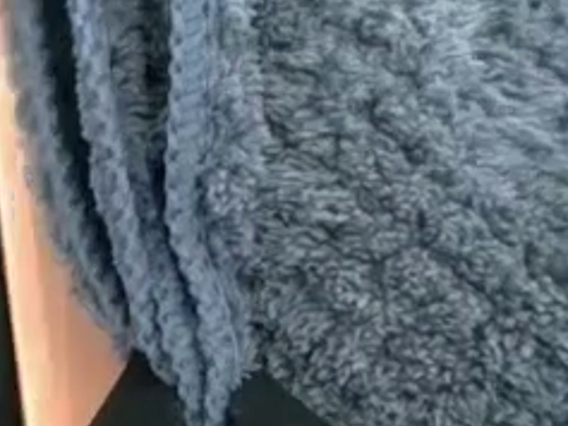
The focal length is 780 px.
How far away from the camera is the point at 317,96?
0.425 ft

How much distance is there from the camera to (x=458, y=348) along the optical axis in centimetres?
13.1

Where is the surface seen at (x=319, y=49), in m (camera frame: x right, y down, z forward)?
(0.005, -0.026, 0.131)

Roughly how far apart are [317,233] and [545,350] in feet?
0.14

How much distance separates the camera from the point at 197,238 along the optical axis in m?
0.10

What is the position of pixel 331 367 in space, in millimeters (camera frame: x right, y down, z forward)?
(7, 24, 124)

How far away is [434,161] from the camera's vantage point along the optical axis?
0.14 meters

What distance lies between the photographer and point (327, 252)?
0.12 m

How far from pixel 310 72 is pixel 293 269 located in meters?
0.03

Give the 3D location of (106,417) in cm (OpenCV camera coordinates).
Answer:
(-1.9, 2.2, 7.9)

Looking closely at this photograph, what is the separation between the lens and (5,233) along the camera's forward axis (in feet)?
0.38

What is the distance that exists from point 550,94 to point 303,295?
58 millimetres

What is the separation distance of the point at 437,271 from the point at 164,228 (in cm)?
5.3

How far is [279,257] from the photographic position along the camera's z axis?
0.12m

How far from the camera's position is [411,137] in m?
0.13

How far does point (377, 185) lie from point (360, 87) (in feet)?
0.05

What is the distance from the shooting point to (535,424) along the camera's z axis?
13.3cm
